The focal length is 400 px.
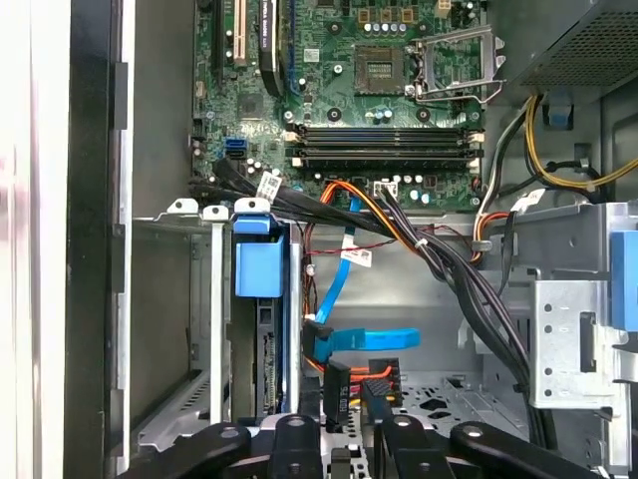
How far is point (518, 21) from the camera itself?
286 mm

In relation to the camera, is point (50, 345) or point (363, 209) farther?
point (50, 345)

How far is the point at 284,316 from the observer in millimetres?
203

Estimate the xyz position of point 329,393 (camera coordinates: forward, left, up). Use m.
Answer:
(0.172, -0.006, -0.065)

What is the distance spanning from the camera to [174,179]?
0.291 meters

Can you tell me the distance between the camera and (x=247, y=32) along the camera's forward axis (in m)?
0.334

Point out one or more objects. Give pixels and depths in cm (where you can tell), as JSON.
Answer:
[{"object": "light-blue data cable", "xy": [336, 283]}, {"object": "green circuit board", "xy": [400, 89], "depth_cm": 33.4}, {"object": "disk", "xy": [269, 368], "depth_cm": 19.8}, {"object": "dark plug", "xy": [339, 385], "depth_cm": 16.8}]

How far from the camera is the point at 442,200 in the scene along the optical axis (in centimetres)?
33.4

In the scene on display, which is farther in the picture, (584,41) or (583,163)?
(583,163)

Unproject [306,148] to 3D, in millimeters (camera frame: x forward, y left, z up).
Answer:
(328, 8, 79)

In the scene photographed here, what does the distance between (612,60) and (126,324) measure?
342mm

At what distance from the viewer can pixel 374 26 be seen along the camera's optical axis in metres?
0.330

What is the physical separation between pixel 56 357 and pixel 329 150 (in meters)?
0.307

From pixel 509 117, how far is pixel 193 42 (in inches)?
11.12

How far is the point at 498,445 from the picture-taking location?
0.338 ft

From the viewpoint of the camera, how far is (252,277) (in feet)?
0.632

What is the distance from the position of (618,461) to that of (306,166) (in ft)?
0.874

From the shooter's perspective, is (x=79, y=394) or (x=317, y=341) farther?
(x=317, y=341)
